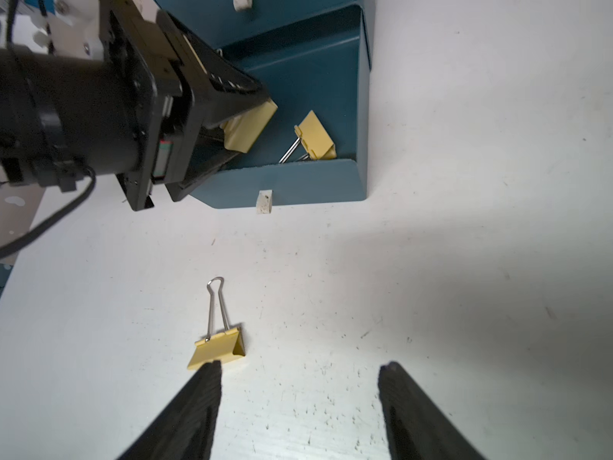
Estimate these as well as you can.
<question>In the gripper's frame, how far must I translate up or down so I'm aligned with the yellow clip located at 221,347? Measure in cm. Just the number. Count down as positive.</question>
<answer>11.1</answer>
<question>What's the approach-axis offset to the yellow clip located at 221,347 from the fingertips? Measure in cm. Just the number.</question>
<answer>10.4</answer>
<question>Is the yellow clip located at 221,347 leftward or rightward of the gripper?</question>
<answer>left</answer>
